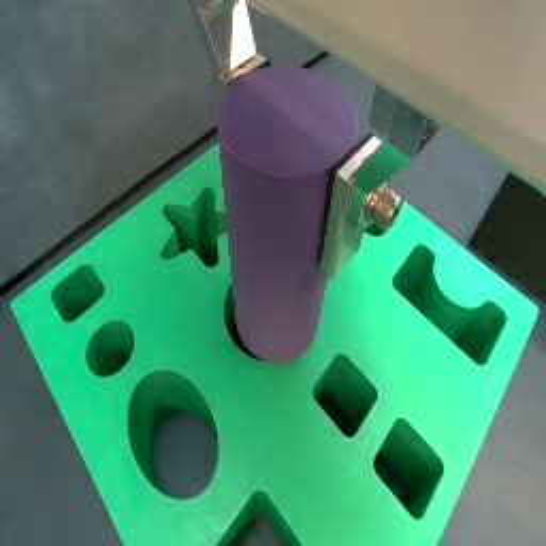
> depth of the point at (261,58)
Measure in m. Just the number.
0.135
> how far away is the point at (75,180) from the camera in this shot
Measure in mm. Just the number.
282
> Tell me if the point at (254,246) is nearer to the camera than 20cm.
Yes
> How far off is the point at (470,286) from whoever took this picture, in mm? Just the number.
209
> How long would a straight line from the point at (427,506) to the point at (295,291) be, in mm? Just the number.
99
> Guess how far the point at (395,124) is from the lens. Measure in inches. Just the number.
3.9
